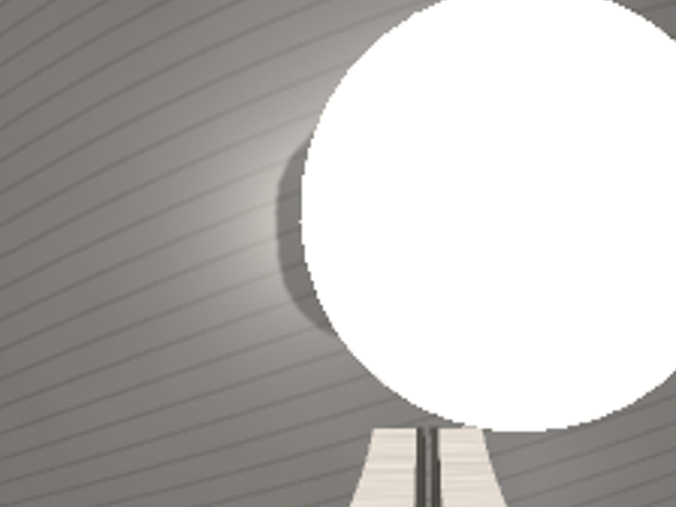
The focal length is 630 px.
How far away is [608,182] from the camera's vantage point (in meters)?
0.158

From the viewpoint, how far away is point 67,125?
182 mm

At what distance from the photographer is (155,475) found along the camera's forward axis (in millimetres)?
204

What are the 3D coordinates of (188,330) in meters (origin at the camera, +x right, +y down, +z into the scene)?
(-0.046, 0.023, 0.190)

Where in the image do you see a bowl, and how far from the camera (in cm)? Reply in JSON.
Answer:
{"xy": [523, 206], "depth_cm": 16.3}

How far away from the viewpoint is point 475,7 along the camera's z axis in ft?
0.440

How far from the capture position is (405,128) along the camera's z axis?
16.0 cm

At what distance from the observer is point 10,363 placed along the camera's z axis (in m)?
0.204

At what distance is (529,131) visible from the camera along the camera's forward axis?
159mm

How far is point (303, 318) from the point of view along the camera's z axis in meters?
0.183
